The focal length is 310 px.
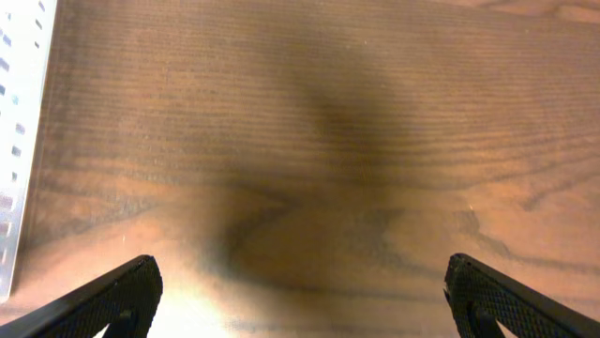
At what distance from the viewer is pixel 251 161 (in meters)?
0.200

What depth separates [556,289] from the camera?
0.212 meters

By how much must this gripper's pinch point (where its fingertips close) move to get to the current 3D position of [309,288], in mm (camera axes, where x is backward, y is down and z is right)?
(-91, 39, 8)

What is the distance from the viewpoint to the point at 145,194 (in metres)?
0.184

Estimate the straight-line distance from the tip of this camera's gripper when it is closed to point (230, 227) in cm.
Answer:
10.2

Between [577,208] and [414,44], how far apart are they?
0.179 m

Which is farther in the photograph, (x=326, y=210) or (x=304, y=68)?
(x=304, y=68)

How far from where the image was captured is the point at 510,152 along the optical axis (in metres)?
0.234

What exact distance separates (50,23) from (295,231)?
20.9cm

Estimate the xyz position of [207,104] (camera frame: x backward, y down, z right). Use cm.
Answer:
(-20.5, -4.2, -6.0)

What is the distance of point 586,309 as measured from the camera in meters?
0.212

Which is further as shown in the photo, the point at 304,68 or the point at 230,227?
the point at 304,68

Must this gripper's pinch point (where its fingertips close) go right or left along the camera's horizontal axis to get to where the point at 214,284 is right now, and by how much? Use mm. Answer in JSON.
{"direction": "left", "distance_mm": 49}

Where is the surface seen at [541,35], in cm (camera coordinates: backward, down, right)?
(-27.2, -11.9, 22.0)

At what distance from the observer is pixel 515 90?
0.251 m

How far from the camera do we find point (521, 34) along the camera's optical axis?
0.881 ft

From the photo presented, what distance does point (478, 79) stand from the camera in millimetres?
247

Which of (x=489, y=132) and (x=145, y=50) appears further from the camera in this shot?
(x=489, y=132)

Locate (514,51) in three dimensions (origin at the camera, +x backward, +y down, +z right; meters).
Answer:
(-0.262, -0.101, 0.189)

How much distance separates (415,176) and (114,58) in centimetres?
22.2

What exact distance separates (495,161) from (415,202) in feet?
0.252

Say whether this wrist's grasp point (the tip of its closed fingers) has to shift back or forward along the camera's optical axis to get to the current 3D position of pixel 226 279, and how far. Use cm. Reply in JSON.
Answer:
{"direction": "forward", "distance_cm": 8.5}

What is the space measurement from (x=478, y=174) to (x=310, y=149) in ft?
0.420

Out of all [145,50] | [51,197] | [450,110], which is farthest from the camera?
[450,110]

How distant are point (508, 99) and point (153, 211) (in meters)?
0.280

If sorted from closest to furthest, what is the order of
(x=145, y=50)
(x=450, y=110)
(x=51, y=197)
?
(x=51, y=197), (x=145, y=50), (x=450, y=110)

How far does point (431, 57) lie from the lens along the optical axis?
246mm
